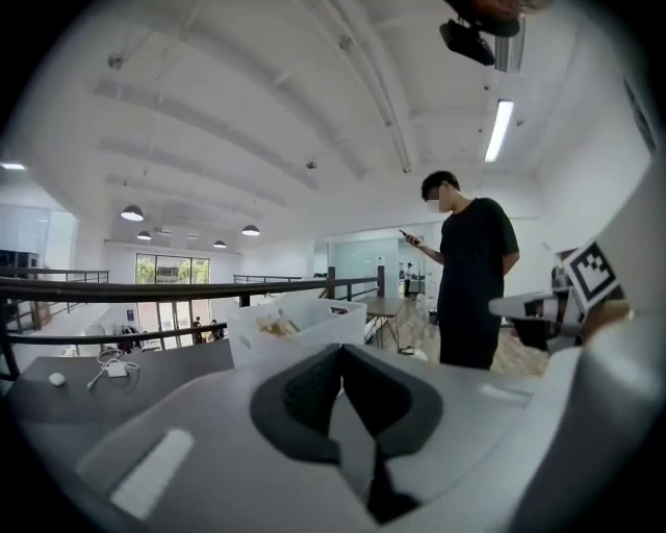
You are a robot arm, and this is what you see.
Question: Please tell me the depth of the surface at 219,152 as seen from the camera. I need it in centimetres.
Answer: 245.9

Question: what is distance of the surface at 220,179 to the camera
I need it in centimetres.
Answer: 323.7

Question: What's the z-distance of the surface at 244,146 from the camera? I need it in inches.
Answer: 97.2

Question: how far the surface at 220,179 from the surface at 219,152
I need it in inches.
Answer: 37.7

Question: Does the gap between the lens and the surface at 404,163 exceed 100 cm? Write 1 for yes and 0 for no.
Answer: 1

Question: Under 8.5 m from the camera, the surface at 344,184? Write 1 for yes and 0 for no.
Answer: 1

